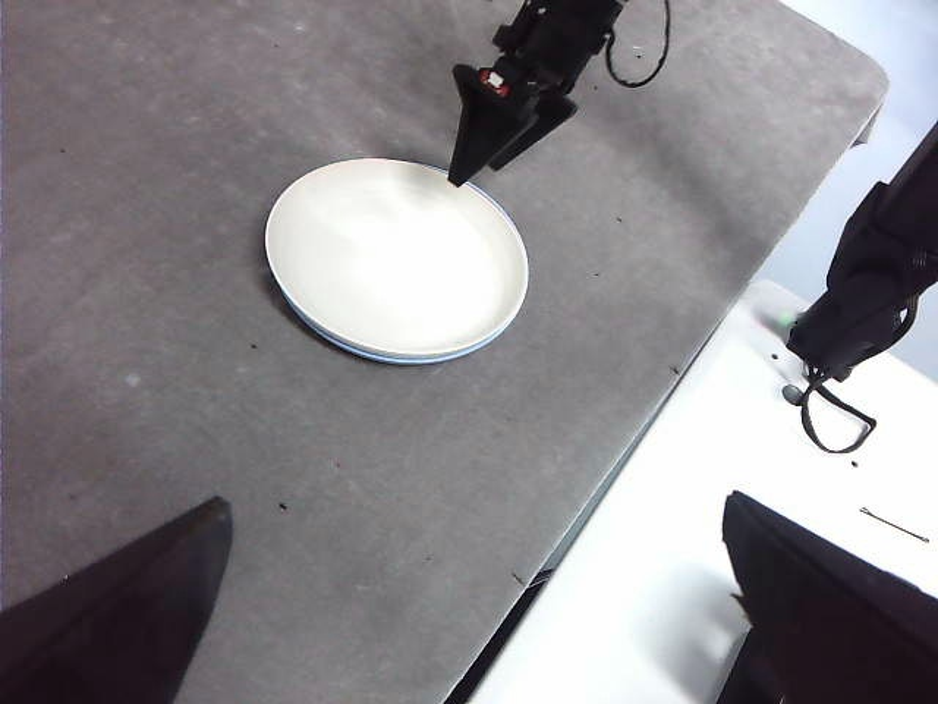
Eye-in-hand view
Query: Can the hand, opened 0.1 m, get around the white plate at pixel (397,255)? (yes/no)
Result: No.
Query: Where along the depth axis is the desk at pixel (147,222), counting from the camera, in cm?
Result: 51.6 cm.
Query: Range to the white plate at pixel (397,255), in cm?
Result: 53.6 cm.
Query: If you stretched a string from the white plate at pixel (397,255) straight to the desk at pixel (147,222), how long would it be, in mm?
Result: 193 mm.
